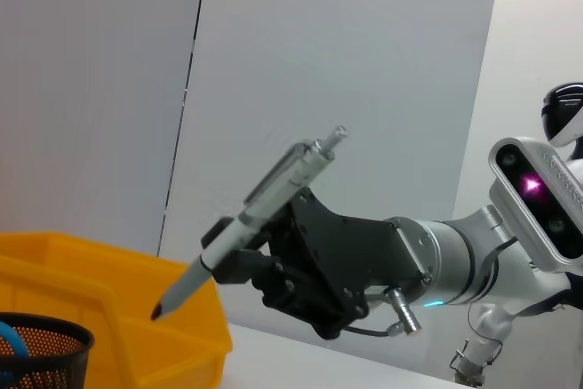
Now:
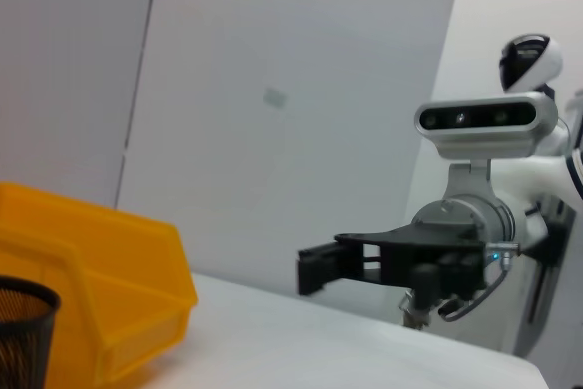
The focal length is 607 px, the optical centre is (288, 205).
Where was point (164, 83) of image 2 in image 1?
[204, 138]
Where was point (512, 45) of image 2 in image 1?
[554, 94]
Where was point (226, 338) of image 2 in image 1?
[263, 388]
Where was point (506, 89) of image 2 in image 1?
[550, 137]
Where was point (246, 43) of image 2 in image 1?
[282, 97]
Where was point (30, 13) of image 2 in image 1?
[77, 74]
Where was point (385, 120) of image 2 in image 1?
[421, 167]
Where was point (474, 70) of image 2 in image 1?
[517, 121]
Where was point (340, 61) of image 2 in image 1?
[374, 111]
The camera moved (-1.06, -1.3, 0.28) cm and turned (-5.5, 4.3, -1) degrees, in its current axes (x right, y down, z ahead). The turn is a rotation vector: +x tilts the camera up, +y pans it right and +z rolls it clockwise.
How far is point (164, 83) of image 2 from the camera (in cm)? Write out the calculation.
Same point in image 1: (204, 138)
Lens distortion: small
Corrected for the turn = (204, 138) rotated by (5.5, -4.3, 1) degrees = (157, 75)
Disparity in y = 75 - 83 = -8 px, too small to triangulate
Depth by eye ~ 85.1 cm
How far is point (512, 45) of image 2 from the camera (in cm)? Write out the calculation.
Same point in image 1: (554, 94)
Lens distortion: small
Corrected for the turn = (554, 94) rotated by (5.5, -4.3, 1) degrees = (509, 41)
Disparity in y = 41 - 45 = -4 px, too small to triangulate
Depth by eye ~ 207.5 cm
